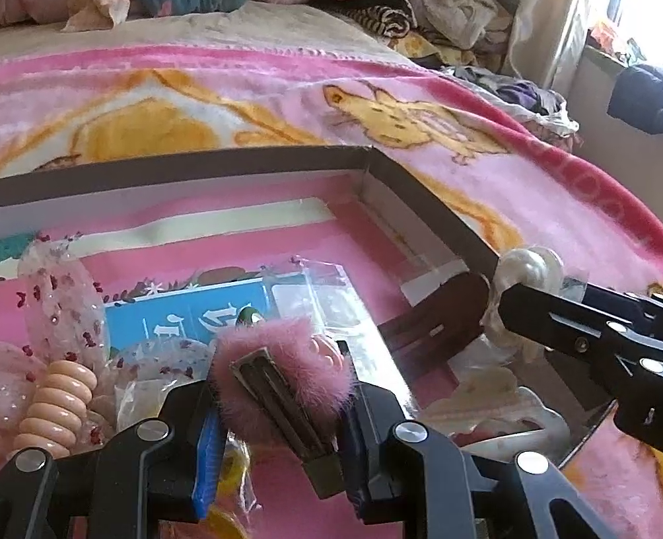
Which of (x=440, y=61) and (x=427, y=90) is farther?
(x=440, y=61)

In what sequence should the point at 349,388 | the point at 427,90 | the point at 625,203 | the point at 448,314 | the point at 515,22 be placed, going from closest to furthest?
the point at 349,388 < the point at 448,314 < the point at 625,203 < the point at 427,90 < the point at 515,22

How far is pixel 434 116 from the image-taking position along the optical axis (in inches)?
19.39

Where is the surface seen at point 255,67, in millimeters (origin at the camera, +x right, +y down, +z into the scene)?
(-98, -276, 501)

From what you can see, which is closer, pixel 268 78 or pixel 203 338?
pixel 203 338

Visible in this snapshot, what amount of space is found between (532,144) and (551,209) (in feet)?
0.436

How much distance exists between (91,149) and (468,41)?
5.222ft

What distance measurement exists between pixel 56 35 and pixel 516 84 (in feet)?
4.795

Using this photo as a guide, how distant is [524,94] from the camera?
1241mm

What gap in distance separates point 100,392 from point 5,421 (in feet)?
0.115

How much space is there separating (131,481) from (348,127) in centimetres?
38.7

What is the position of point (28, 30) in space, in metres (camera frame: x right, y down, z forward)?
(-0.714, -0.584, 0.650)

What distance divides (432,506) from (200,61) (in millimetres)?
555

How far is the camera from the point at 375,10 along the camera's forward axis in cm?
128.6

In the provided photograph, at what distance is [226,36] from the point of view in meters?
0.690

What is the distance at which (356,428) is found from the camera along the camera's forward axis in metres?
0.084

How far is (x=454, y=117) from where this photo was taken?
0.510m

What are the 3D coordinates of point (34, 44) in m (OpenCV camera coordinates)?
(-0.578, -0.453, 0.556)

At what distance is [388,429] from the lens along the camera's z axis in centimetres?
8.4

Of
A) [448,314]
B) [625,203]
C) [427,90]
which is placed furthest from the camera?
[427,90]

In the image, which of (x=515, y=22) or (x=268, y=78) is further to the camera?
(x=515, y=22)

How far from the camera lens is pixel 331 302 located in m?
0.171

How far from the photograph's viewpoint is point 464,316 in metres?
0.177
